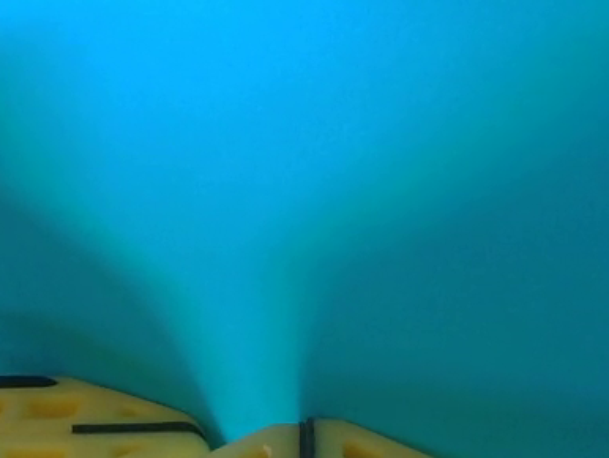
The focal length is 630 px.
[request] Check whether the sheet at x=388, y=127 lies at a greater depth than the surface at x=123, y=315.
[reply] No
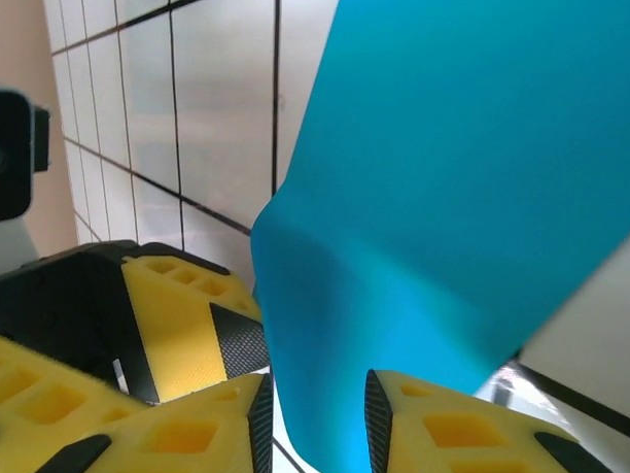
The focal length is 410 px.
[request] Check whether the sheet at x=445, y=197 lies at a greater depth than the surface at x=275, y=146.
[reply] No
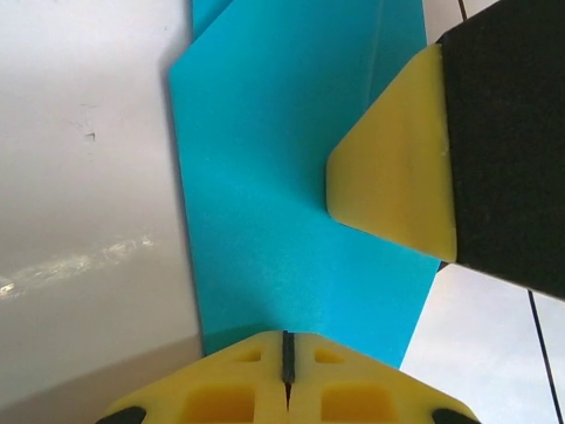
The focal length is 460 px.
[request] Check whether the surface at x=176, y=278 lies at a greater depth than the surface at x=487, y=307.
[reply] No
